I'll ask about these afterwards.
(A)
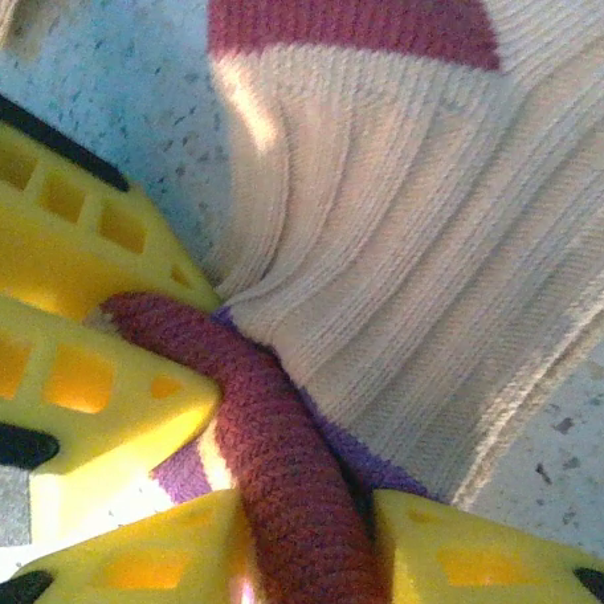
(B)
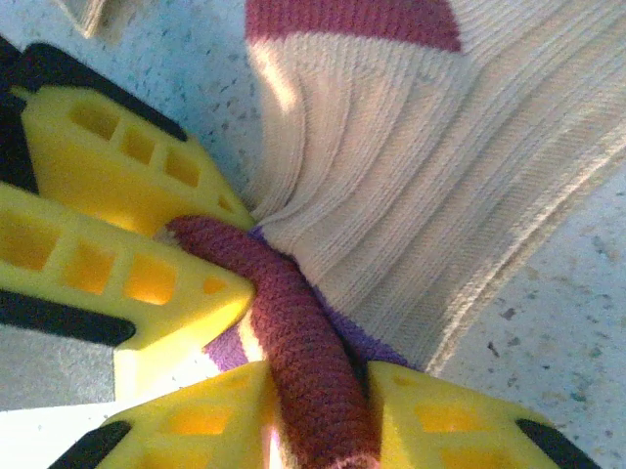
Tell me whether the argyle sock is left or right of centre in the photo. right
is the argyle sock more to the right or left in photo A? right
